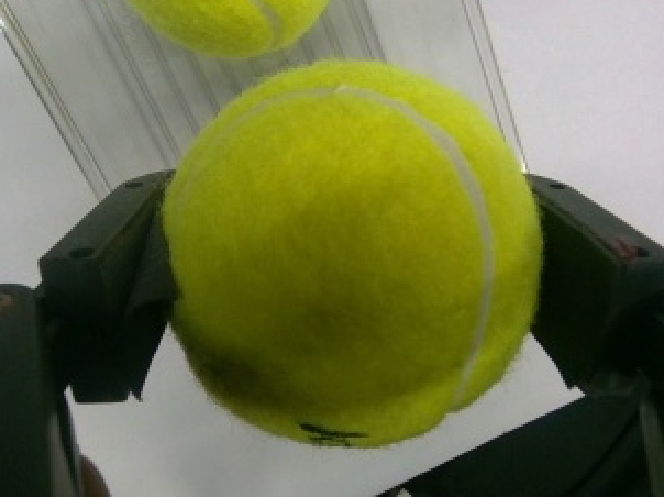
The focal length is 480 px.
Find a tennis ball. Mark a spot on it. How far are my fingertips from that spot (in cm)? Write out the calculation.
Where the fingertips would meet: at (340, 212), depth ~ 10.8 cm
Tennis ball: at (231, 12), depth ~ 11.9 cm
Forward = object depth - fingertip depth = 11.9 - 10.8 = 1.1 cm
Right of the fingertips ~ -2.7 cm
Down from the fingertips ~ -5.1 cm
Total distance = sqrt(forward**2 + right**2 + down**2) = sqrt(1.1**2 + (-2.7)**2 + (-5.1)**2) = 5.9 cm
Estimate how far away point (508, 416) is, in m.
0.236
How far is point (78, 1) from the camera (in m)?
0.162
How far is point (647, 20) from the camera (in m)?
0.195
